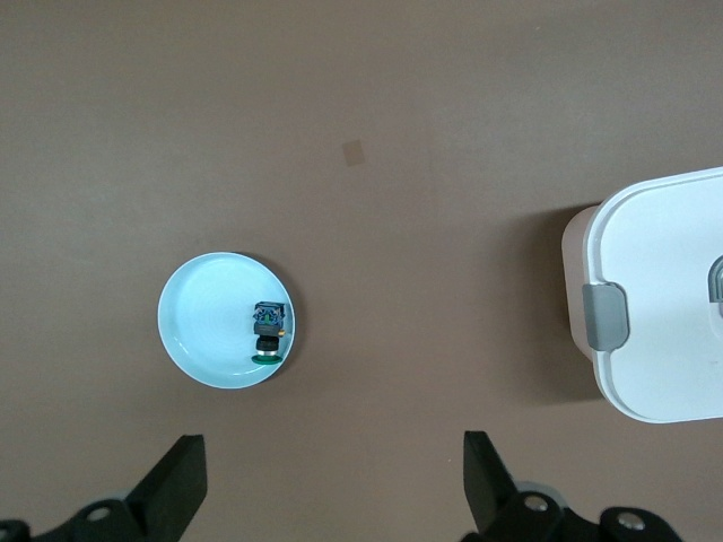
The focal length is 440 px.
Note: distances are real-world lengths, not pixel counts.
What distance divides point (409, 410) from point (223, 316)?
0.930 ft

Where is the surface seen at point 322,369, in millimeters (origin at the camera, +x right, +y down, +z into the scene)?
(-58, 128, 597)

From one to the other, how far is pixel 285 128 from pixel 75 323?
0.401 metres

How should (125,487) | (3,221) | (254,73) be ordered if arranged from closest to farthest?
(254,73) → (3,221) → (125,487)

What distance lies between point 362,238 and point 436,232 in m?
0.096

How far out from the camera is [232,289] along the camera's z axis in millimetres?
586

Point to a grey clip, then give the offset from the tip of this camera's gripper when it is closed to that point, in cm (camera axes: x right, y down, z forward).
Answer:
[606,316], offset (23.6, -2.4, 24.2)

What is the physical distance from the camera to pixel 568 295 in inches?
21.45

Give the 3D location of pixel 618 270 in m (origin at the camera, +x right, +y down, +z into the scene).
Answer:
(0.234, -0.005, 0.402)

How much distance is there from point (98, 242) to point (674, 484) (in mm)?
848

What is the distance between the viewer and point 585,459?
591 mm

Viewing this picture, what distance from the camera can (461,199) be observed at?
1.820 ft

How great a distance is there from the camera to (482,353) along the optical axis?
22.86 inches

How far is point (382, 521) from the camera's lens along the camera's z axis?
623 millimetres

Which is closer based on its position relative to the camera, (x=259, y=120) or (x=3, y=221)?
(x=259, y=120)

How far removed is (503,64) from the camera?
1.739 ft

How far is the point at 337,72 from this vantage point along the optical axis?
1.781 feet

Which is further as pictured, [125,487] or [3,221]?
[125,487]
